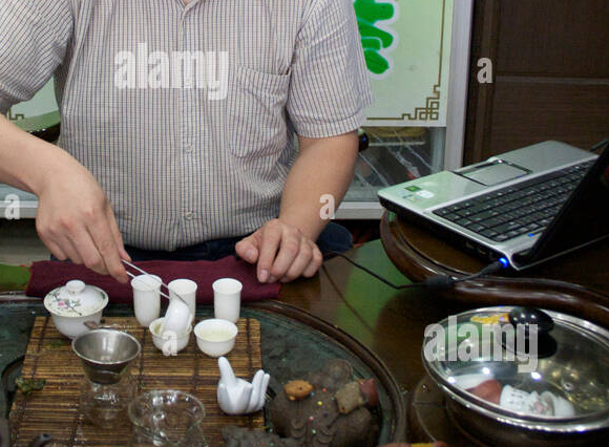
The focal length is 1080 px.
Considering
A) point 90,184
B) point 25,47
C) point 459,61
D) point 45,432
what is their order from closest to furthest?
point 45,432 < point 90,184 < point 25,47 < point 459,61

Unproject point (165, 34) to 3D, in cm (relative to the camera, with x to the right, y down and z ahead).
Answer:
(-25, -34, 194)

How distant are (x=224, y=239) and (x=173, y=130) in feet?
0.76

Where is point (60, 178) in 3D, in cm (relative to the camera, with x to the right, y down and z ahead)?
(-36, -6, 158)

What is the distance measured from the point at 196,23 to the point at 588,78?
7.67 feet

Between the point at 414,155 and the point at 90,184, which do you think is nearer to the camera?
the point at 90,184

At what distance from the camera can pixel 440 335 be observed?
1.40m

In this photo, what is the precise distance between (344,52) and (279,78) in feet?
0.43

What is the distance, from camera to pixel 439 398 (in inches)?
54.8

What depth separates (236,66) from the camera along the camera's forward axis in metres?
1.98

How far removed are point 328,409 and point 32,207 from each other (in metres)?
2.58

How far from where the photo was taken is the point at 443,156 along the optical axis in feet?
12.0

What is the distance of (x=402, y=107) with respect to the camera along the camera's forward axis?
3.54m

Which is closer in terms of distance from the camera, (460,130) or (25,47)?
(25,47)

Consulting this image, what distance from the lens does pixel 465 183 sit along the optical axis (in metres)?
1.79

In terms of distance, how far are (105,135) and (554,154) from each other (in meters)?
0.80

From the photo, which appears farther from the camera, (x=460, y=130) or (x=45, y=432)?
(x=460, y=130)

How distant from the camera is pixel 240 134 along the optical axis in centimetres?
202

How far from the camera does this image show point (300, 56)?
2008 millimetres

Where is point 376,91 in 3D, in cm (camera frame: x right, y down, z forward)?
(23, -43, 353)

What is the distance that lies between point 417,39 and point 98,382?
2315mm

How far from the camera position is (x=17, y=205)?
11.7 ft

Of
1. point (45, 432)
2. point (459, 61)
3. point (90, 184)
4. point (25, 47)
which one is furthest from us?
point (459, 61)
